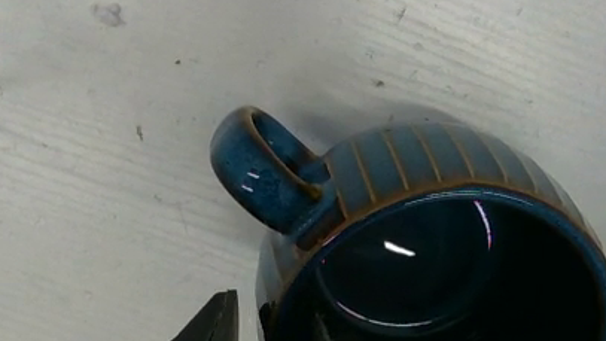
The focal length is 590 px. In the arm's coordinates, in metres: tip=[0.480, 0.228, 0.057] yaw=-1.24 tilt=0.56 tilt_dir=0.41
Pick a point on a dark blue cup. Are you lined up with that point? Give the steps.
Dark blue cup: pixel (426, 237)
Spot straight below the gripper: (268, 291)
Offset right in the picture ≈ 0.044 m
Offset up in the picture ≈ 0.006 m
Picture right, in the arm's axes = (cos(yaw), sin(yaw)) = (cos(-1.24), sin(-1.24)) = (0.325, -0.946)
Picture up, in the arm's axes = (-sin(yaw), cos(yaw)) = (0.946, 0.325)
Move = offset right * picture right + offset up * picture up = 0.044 * (0.325, -0.946) + 0.006 * (0.946, 0.325) = (0.020, -0.040) m
Goal = tip + move = (0.480, 0.228) + (0.020, -0.040) = (0.500, 0.188) m
Distance to move = sqrt(0.020^2 + (-0.040)^2) = 0.045 m
Lined up (within 0.02 m)? 0.045 >= 0.02, so no
